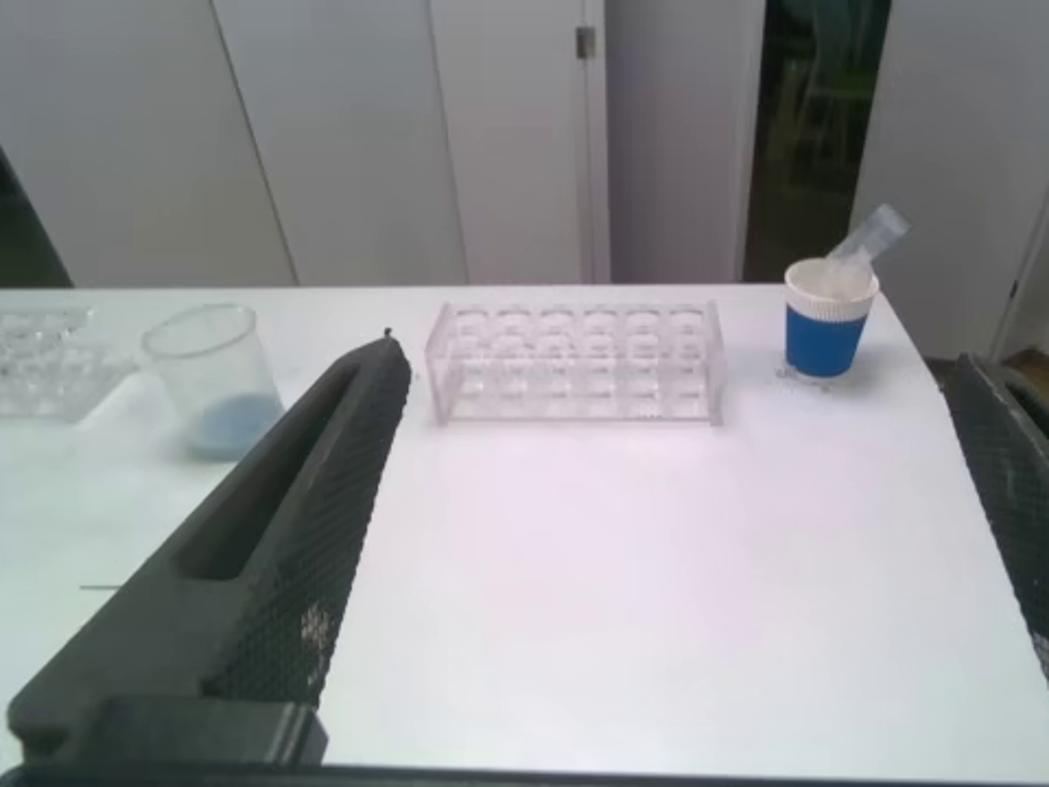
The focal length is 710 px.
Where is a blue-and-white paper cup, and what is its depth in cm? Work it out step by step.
Pixel: (824, 318)
Opposite edges: (787, 318), (866, 318)
Size in pixels = 866 - 787 = 79 px
Real size ≈ 6.4 cm
Distance = focal length × real size / size in pixels = 710 × 6.4 / 79 = 57.5 cm
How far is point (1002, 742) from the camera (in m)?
0.371
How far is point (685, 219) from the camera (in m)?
1.379
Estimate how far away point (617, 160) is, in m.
1.371
